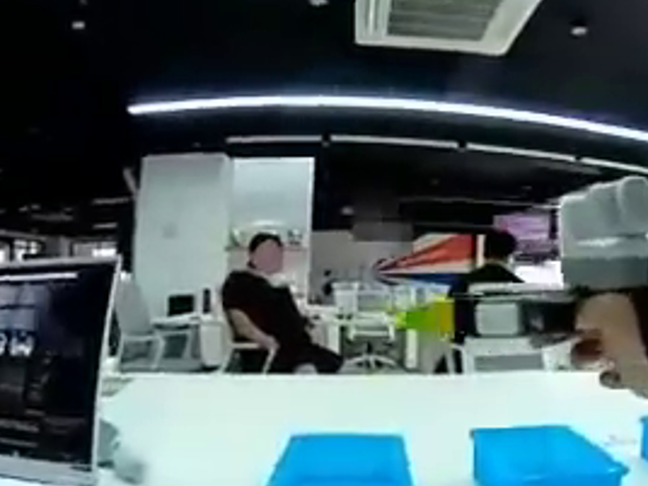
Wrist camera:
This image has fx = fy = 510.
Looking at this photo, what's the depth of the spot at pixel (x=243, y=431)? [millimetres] It's about 717 millimetres away.
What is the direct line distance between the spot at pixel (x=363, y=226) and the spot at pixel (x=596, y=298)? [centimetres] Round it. ~509 centimetres
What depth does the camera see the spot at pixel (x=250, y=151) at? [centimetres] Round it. I'd estimate 534 centimetres.
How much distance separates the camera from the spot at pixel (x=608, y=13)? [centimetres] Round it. 238 centimetres from the camera.
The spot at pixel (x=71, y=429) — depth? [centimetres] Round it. 44 centimetres from the camera.
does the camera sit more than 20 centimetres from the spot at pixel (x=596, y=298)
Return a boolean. true
